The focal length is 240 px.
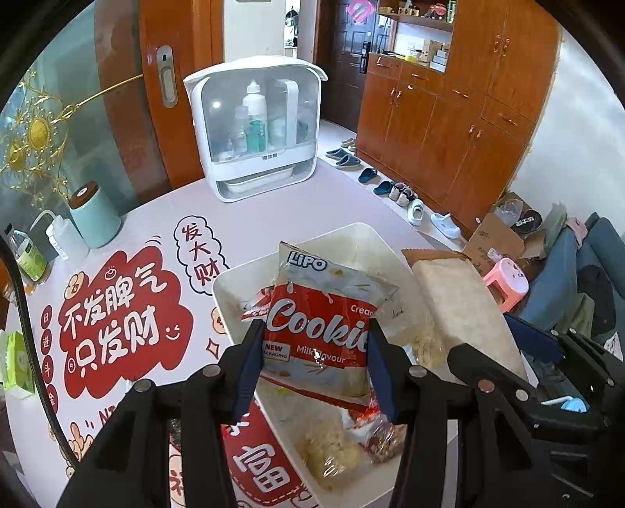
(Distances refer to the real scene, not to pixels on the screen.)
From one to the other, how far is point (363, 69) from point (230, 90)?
2547mm

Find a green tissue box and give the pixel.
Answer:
[16,364]

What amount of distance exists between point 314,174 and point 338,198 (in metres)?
0.12

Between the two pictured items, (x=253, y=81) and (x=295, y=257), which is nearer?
(x=295, y=257)

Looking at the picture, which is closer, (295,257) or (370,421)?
(295,257)

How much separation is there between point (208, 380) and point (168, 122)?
598mm

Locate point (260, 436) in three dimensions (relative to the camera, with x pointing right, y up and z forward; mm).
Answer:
(-64, -218, 245)

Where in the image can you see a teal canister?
(94, 215)

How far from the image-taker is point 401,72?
1272mm

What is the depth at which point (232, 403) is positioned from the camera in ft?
0.21

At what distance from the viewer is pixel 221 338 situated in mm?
324

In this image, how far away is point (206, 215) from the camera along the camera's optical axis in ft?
1.58

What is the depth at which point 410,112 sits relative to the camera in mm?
1436

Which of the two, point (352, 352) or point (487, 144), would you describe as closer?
point (352, 352)

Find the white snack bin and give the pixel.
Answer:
(234, 309)

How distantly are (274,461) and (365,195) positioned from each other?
1.815 feet

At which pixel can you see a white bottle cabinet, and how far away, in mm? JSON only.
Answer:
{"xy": [254, 129], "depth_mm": 423}

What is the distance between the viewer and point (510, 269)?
3.306ft

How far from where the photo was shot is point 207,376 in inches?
2.82

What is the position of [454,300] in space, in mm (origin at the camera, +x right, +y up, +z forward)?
(88, -22, 128)

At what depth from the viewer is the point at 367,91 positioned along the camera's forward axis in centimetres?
161.5
